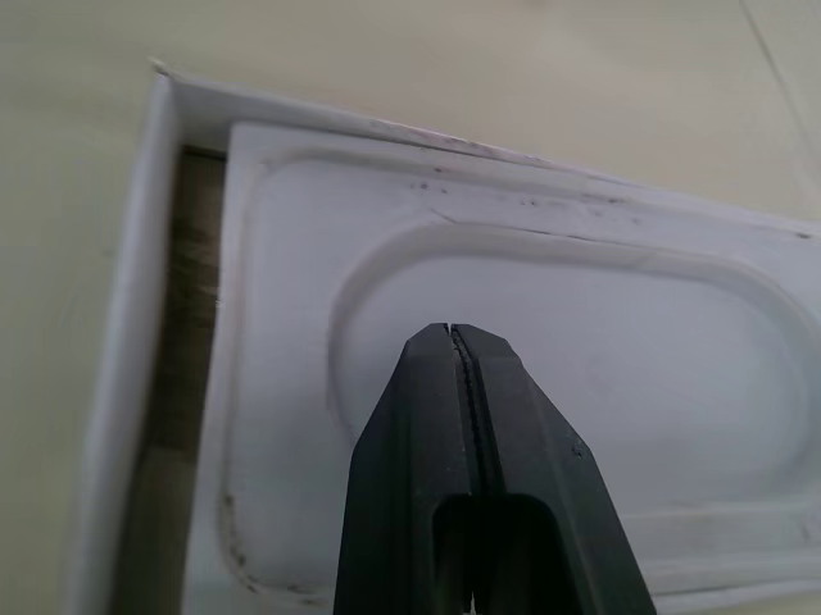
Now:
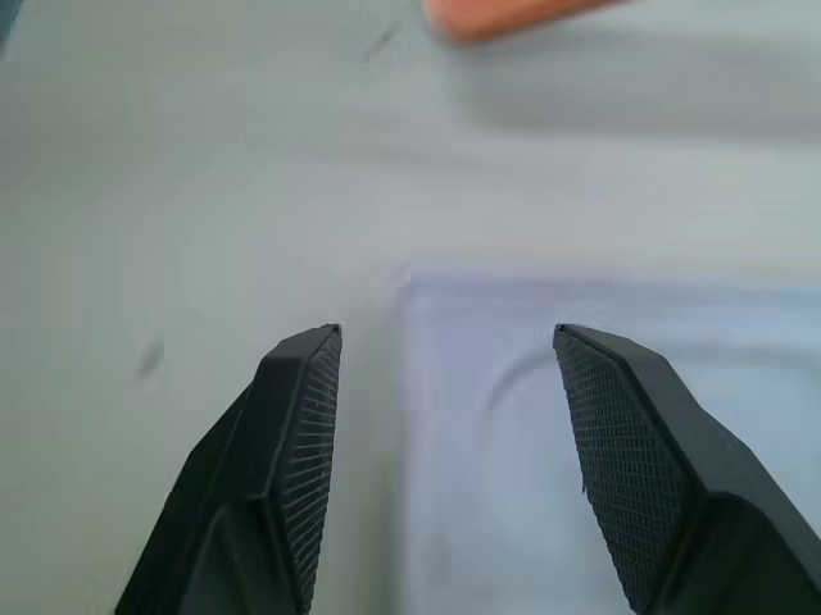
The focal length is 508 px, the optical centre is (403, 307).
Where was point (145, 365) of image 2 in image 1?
out of view
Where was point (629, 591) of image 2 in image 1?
on the gripper
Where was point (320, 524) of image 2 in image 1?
on the gripper
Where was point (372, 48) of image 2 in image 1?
out of view
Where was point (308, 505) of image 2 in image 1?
on the gripper
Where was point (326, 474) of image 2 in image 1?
on the gripper
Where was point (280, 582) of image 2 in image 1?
on the gripper
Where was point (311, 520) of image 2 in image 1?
on the gripper
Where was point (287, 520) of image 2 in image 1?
on the gripper
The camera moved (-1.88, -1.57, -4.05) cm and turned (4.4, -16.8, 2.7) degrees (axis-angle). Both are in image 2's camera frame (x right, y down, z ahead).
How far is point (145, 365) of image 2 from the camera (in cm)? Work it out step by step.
Match in image 1: out of view, so can't triangulate
Depth ≈ 14.2 cm
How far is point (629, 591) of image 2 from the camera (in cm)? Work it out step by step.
Match in image 1: it moves with the camera, so can't triangulate
Depth ≈ 6.9 cm
